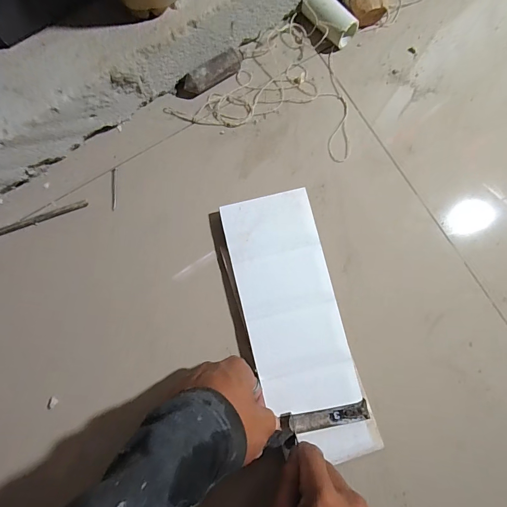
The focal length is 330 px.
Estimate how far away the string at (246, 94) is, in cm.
39.1
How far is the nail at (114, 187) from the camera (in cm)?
37.8
